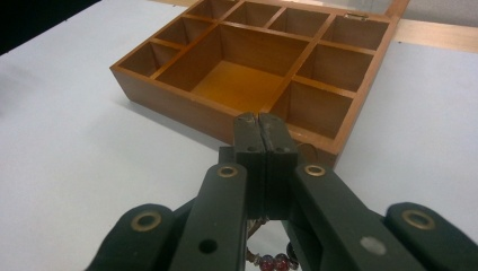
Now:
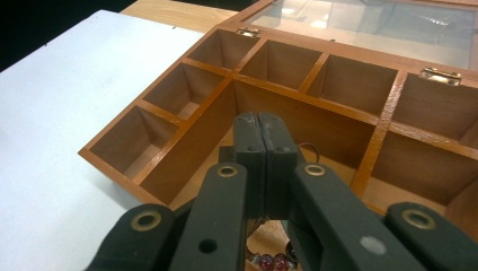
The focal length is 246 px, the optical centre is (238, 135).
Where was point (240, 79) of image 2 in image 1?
[224, 23]
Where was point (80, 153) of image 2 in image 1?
[111, 67]
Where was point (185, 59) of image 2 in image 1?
[184, 14]
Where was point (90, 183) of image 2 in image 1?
[113, 102]
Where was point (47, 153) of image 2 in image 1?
[78, 87]
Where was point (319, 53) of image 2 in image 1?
[279, 7]
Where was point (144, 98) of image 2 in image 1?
[156, 37]
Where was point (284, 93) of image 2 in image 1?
[253, 28]
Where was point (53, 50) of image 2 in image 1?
[73, 24]
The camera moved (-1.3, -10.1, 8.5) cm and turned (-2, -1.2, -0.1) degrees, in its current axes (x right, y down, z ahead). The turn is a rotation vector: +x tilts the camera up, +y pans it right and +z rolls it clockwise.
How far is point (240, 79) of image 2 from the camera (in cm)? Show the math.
In image 1: (224, 23)
Lens distortion: small
Corrected for the turn = (224, 23) rotated by (2, 1.2, 0.1) degrees = (229, 13)
Parallax in y = 13 - 79 = -66 px
Pixels from centre = 13 - 135 = -122 px
Depth = (focal length * move down - pixels from centre * move ahead) / parallax = (246 * (-10.1) - (-122) * 8.5) / (-66) = (-2484.6 - (-1037)) / (-66) = -1447.6 / (-66) = 21.9 cm
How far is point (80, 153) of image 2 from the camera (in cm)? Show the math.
In image 1: (111, 67)
Lens distortion: small
Corrected for the turn = (111, 67) rotated by (2, 1.2, 0.1) degrees = (116, 58)
Parallax in y = 58 - 153 = -95 px
Pixels from centre = 58 - 135 = -77 px
Depth = (focal length * move down - pixels from centre * move ahead) / parallax = (246 * (-10.1) - (-77) * 8.5) / (-95) = (-2484.6 - (-654.5)) / (-95) = -1830.1 / (-95) = 19.3 cm
